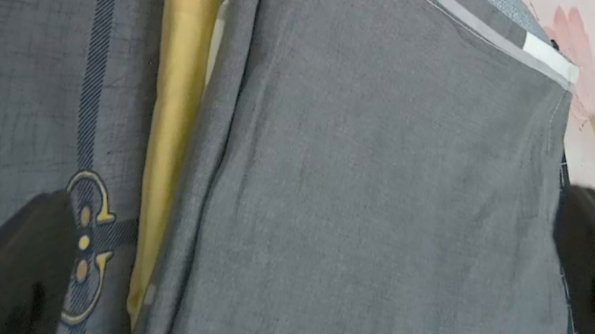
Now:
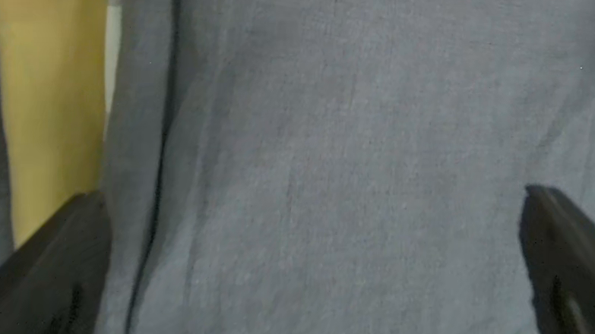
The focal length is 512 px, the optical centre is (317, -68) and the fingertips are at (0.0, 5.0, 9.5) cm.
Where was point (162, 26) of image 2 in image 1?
[248, 28]
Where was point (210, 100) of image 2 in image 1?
[265, 80]
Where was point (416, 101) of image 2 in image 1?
[387, 146]
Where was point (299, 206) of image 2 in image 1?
[307, 186]
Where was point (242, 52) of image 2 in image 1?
[284, 59]
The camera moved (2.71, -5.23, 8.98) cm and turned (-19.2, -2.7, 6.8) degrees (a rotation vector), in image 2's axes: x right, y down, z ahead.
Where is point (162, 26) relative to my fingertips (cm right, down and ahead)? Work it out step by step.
In image 1: (248, 28)
Lens distortion: small
With the camera's turn undone = (248, 28) rotated by (19.2, 2.7, -6.8) degrees = (275, -139)
Disparity in y = -139 - 26 = -165 px
Pixels from centre = -139 - (-68) = -71 px
Depth = (focal length · move down - pixels from centre · move ahead) / disparity = (512 · (-5.23) - (-71) · 8.98) / (-165) = (-2677.76 - (-637.58)) / (-165) = -2040.18 / (-165) = 12.4 cm
Right of the camera ≈ -3.7 cm
Down from the camera ≈ 2.1 cm
From the fingertips = (right, down, depth) - fingertips = (-3.7, 2.1, 12.4) - (0.0, 5.0, 9.5) = (-3.7, -2.9, 2.9) cm
Would the fingertips close on that exact spot? no
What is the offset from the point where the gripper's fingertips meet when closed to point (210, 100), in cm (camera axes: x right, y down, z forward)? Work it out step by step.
In image 1: (265, 80)
Lens distortion: small
With the camera's turn undone = (265, 80) rotated by (19.2, 2.7, -6.8) degrees = (298, -92)
Disparity in y = -92 - 100 = -192 px
Pixels from centre = -92 - (-68) = -24 px
Depth = (focal length · move down - pixels from centre · move ahead) / disparity = (512 · (-5.23) - (-24) · 8.98) / (-192) = (-2677.76 - (-215.52)) / (-192) = -2462.24 / (-192) = 12.8 cm
Right of the camera ≈ -2.7 cm
Down from the camera ≈ 4.0 cm
From the fingertips = (right, down, depth) - fingertips = (-2.7, 4.0, 12.8) - (0.0, 5.0, 9.5) = (-2.7, -1.0, 3.3) cm
Would the fingertips close on that exact spot? no
